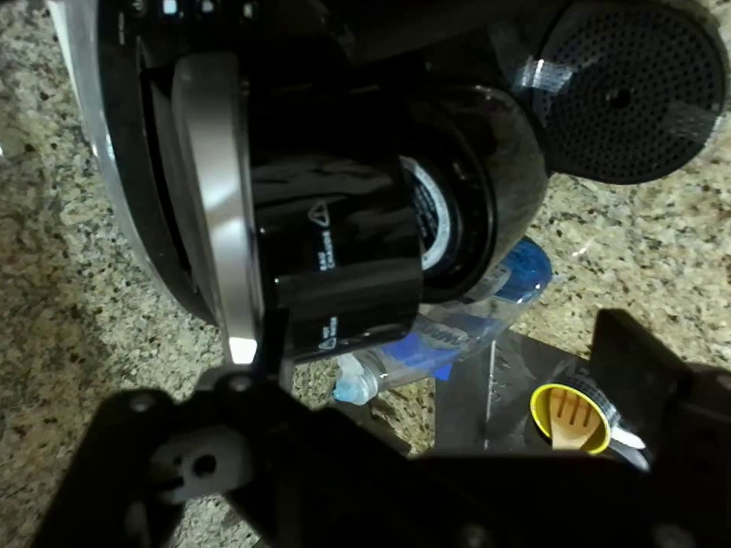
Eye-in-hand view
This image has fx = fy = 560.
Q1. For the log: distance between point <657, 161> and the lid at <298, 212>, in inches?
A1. 12.0 inches

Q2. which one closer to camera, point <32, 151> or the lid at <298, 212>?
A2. The lid at <298, 212>

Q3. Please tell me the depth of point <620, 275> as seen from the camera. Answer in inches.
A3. 19.0 inches

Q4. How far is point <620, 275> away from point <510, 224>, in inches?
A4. 11.6 inches

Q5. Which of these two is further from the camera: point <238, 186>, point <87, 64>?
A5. Point <87, 64>

